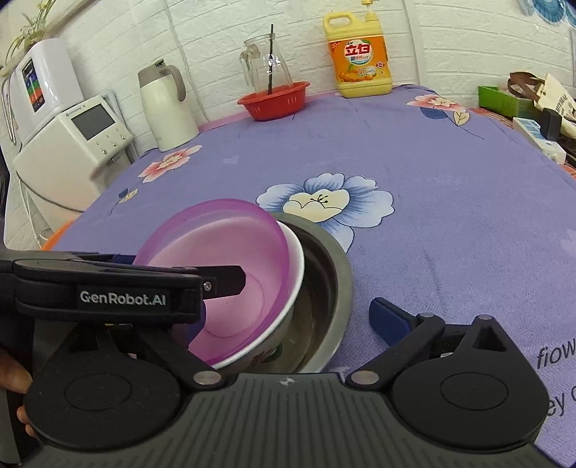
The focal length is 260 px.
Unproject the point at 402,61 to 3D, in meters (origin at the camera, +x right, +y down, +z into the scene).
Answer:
(0.335, -0.508, 0.620)

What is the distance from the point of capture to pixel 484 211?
18.9 cm

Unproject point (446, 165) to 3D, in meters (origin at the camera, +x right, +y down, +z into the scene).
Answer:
(0.179, -0.078, 0.259)

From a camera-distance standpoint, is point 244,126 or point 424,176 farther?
point 244,126

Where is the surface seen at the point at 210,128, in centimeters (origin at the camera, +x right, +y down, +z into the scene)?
(-22.9, -31.1, 72.6)

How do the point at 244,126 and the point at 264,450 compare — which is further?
the point at 244,126

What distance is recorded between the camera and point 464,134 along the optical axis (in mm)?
307

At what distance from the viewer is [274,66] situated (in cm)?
55.0

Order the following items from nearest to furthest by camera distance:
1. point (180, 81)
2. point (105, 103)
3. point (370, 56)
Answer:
point (370, 56), point (180, 81), point (105, 103)

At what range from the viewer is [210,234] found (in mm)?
154

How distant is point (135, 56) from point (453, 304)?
0.977 m

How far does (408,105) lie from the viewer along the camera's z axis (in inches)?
17.83

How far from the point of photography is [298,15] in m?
0.560

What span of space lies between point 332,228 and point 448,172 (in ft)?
0.492

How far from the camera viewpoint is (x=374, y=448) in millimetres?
35

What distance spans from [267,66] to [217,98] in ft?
0.790

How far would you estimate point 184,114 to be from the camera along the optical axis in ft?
2.156

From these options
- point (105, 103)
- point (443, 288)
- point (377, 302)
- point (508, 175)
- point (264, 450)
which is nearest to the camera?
point (264, 450)

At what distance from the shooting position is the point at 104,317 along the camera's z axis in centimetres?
7.7

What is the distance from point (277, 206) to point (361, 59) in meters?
0.514

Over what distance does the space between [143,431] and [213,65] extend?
84.5 cm

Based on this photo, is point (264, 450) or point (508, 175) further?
point (508, 175)

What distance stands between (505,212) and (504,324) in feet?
0.379
